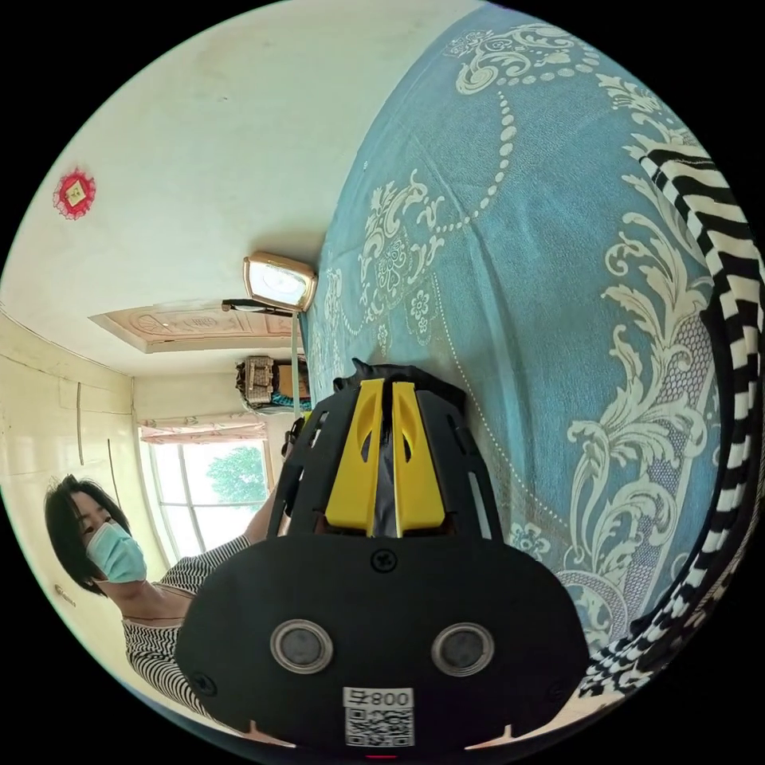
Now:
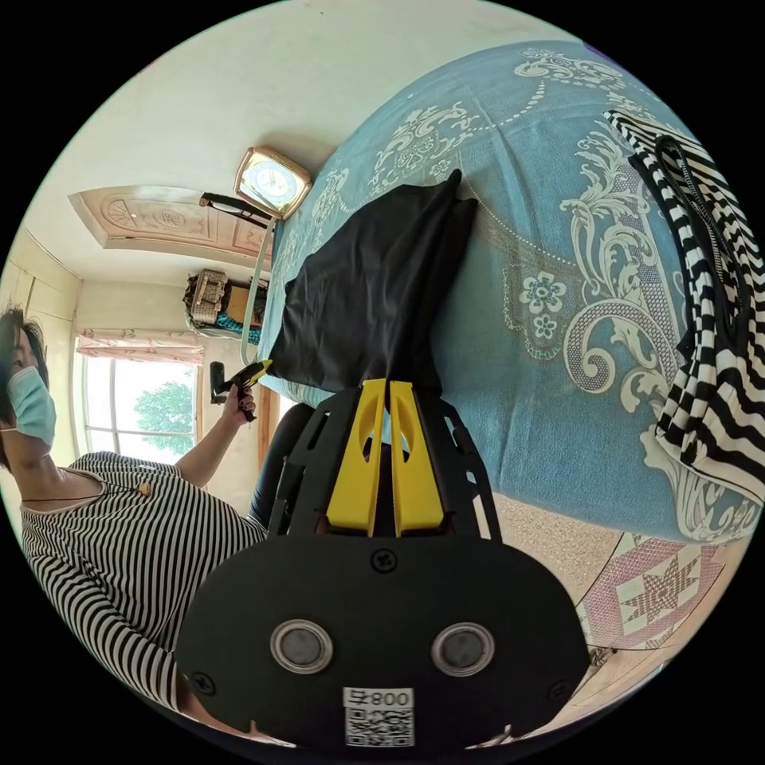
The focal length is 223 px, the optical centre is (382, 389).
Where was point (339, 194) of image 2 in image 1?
[341, 303]
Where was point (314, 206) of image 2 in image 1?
[325, 306]
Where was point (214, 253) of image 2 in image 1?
[253, 341]
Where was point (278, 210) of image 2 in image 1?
[296, 305]
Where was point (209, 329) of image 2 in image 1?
[266, 408]
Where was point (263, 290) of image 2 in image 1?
[304, 365]
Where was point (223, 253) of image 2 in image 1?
[261, 340]
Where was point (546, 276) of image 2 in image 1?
[532, 530]
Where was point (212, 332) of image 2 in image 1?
[270, 410]
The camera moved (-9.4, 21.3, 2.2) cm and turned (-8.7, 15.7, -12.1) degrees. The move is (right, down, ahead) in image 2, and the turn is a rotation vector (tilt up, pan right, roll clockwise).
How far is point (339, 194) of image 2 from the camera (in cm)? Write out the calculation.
In image 1: (341, 303)
Lens distortion: too large to triangulate
Depth by eye ≈ 53.9 cm
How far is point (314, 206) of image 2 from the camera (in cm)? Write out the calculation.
In image 1: (325, 306)
Lens distortion: too large to triangulate
Depth by eye ≈ 71.7 cm
